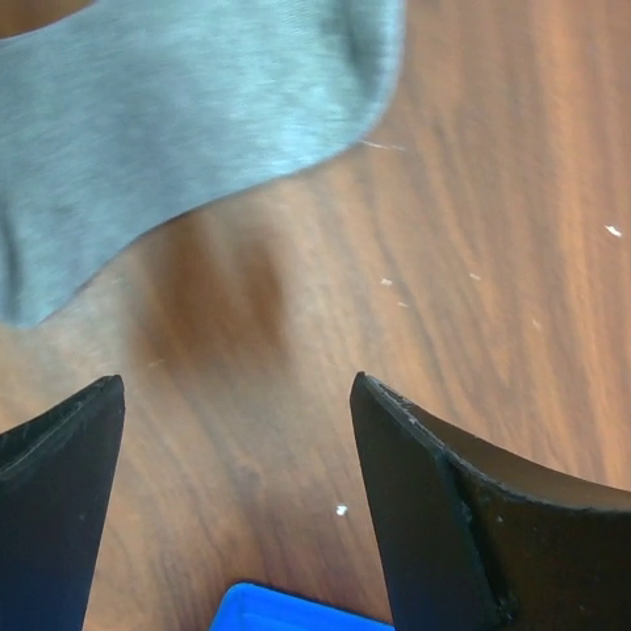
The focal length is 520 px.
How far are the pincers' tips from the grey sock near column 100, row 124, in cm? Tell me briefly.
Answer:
11 centimeters from the fingertips.
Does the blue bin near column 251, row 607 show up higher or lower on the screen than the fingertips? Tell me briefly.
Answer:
The blue bin near column 251, row 607 is lower in the image.
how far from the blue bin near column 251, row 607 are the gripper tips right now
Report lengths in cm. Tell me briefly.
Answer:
13 centimeters, roughly.
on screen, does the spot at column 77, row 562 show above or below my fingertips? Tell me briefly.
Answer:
In the frame, the spot at column 77, row 562 is below the fingertips.
